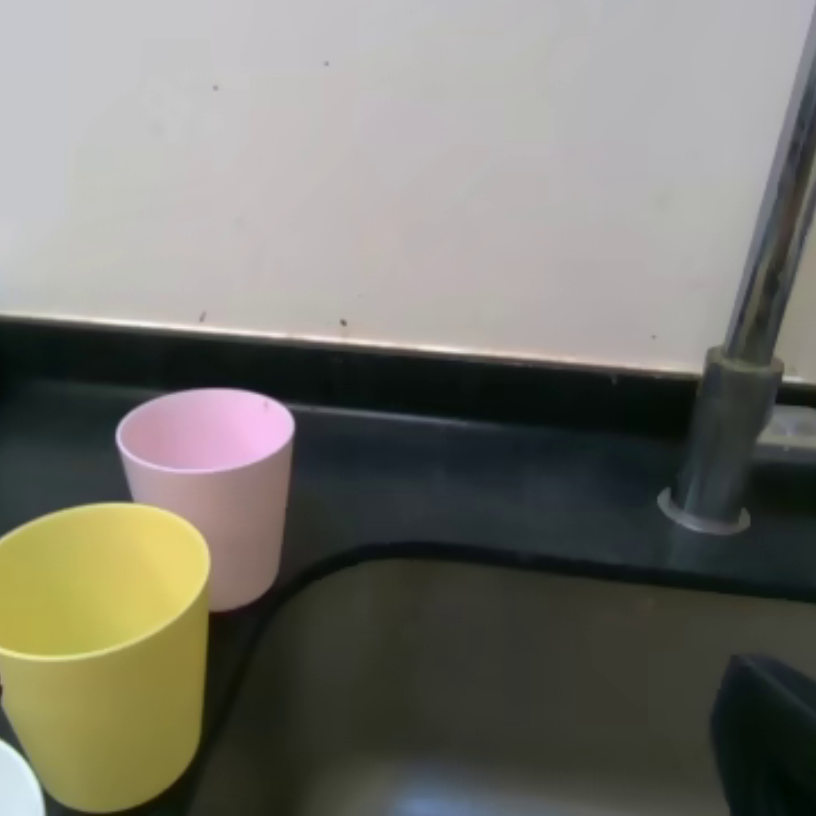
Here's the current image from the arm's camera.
### With the camera held level facing south, which way from centre lies the yellow plastic cup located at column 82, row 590, east or west?
East

### If the chrome faucet must leave the photo by the nearest side, which way does it travel, right or left?
Right

### When handing tools across in bottom-to-top image order, which of the chrome faucet or the yellow plastic cup passes over first?
The yellow plastic cup

### If a banner gradually covered the image from the top down, which of the yellow plastic cup or the chrome faucet would be hidden first?
The chrome faucet

### In the camera's view, should the gripper head left or right to get from the yellow plastic cup to the chrome faucet?
Right

